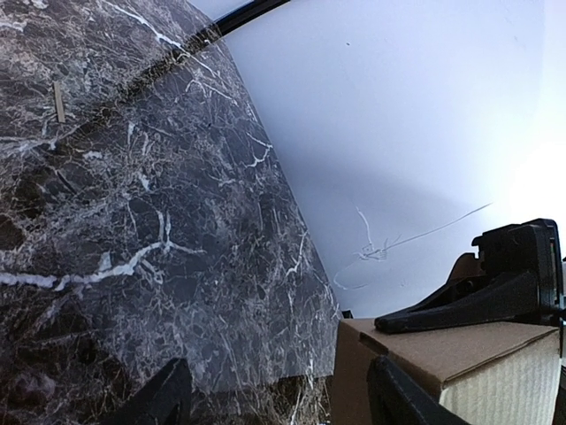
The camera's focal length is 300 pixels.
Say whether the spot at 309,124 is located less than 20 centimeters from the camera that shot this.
No
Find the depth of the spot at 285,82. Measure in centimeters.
Approx. 60.9 centimeters
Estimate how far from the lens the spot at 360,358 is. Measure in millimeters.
Approx. 118 millimeters
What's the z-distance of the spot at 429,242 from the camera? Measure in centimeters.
Approx. 60.0 centimeters
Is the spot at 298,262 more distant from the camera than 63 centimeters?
No
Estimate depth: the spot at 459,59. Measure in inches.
Approx. 19.9 inches
